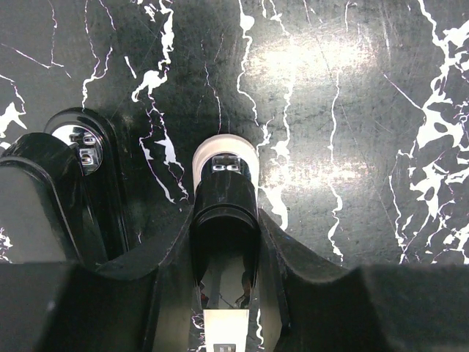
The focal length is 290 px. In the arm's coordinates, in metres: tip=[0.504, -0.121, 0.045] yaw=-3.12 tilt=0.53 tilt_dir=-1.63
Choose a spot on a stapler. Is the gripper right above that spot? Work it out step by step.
Stapler: at (225, 194)
Spot straight below the gripper: (225, 213)
Gap right in the picture ≈ -0.001 m
Gap up in the picture ≈ 0.021 m
Picture right, in the arm's axes = (cos(yaw), sin(yaw)) = (cos(-3.12), sin(-3.12)) = (-1.000, -0.022)
Picture up, in the arm's axes = (-sin(yaw), cos(yaw)) = (0.022, -1.000)
Move = gap right × picture right + gap up × picture up = -0.001 × (-1.000, -0.022) + 0.021 × (0.022, -1.000) = (0.001, -0.021) m
New position = tip + move = (0.504, -0.121) + (0.001, -0.021) = (0.505, -0.142) m
Length of the move = √(0.001² + (-0.021)²) = 0.021 m
Lined up (within 0.02 m)? 0.021 ≥ 0.02, so no
